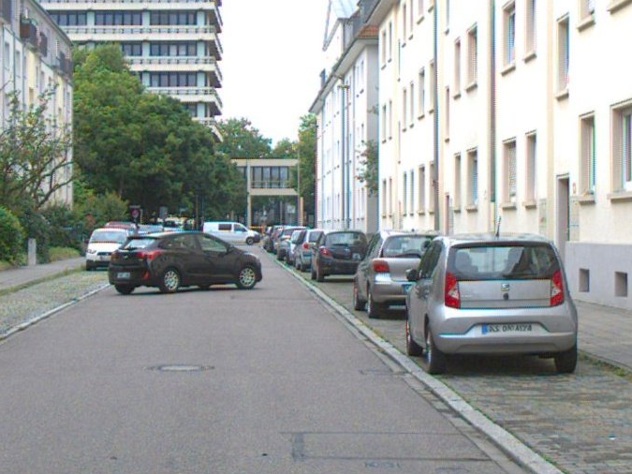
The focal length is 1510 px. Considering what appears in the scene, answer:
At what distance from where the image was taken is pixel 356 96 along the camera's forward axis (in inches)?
3125

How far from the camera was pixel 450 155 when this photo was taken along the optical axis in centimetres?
4394

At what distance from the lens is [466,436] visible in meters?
11.5

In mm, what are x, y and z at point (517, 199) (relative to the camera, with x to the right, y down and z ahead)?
(4596, -818, 34668)

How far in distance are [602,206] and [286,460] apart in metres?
17.3

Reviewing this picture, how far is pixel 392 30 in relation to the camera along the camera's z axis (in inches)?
2419

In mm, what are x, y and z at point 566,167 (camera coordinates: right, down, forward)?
(4989, -1328, 30216)

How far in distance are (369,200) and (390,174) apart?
1201 cm

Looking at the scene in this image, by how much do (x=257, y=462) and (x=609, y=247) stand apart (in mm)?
16803

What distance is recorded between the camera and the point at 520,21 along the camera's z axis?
34304 millimetres

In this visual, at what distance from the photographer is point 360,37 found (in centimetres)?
7394

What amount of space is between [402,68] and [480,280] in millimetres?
42387

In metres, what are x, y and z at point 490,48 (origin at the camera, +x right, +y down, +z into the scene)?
(4.31, -4.46, 37.60)

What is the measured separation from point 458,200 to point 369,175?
29.1 m

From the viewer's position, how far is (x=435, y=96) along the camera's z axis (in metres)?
47.2

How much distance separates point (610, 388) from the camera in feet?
48.8

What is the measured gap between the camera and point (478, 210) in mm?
38921
